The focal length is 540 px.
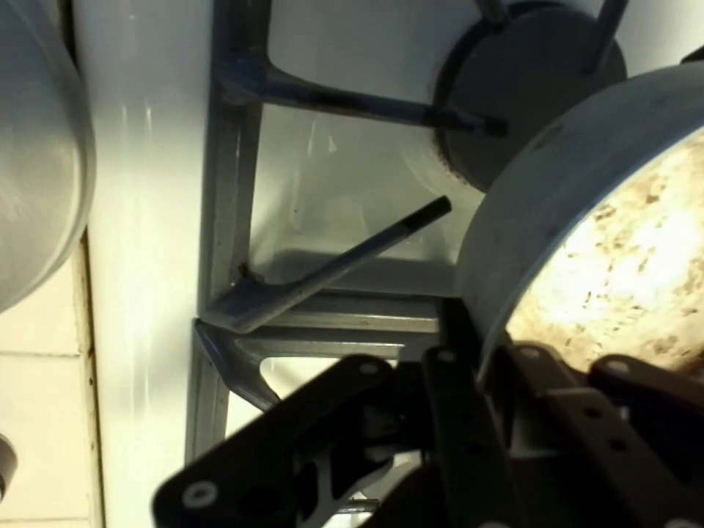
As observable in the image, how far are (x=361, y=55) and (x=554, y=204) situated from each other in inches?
4.87

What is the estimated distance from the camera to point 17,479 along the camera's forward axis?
272mm

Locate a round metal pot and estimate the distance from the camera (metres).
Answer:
(532,191), 0.137 metres

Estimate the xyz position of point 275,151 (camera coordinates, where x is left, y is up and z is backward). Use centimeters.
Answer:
(3.3, 4.8, -23.2)

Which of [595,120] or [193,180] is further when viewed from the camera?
[193,180]

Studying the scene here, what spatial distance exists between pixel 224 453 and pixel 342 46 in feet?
0.557

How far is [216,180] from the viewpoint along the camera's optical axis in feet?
0.716

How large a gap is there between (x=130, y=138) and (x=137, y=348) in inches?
3.97

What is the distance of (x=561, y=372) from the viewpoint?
11.9 cm

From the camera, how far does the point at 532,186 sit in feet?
0.452

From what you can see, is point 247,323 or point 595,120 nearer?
point 595,120

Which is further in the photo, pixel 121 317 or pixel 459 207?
pixel 459 207

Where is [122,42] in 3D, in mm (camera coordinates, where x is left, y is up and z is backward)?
(78, 75, -186)

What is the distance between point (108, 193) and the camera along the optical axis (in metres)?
0.212

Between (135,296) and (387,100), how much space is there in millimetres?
138

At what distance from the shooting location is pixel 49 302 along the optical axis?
0.227 meters

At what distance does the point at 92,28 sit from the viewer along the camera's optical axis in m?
0.182

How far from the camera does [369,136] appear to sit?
24.2 centimetres
